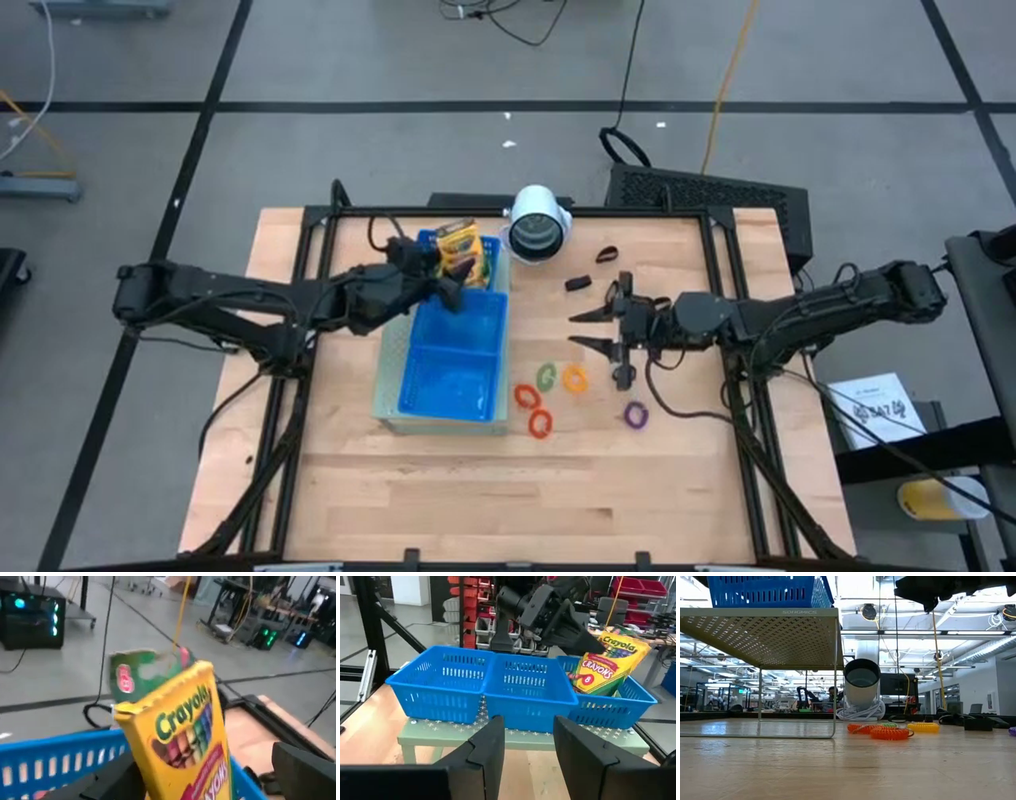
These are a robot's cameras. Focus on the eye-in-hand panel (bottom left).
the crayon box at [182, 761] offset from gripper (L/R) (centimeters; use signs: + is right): -1.3
